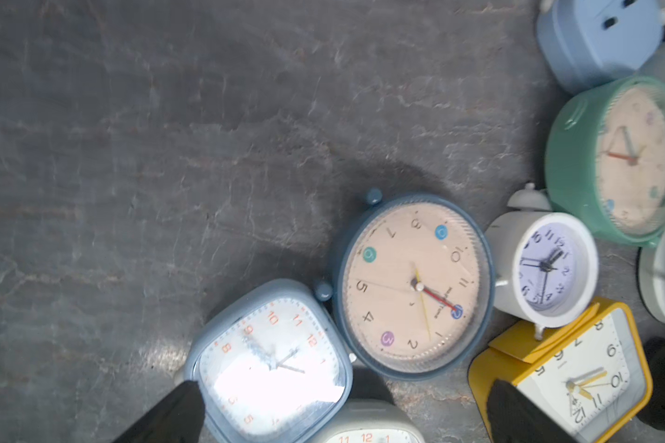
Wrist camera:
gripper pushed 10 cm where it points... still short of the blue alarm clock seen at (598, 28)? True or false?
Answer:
True.
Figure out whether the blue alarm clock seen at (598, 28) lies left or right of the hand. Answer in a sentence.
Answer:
In this image, the blue alarm clock seen at (598, 28) sits on the gripper's right.
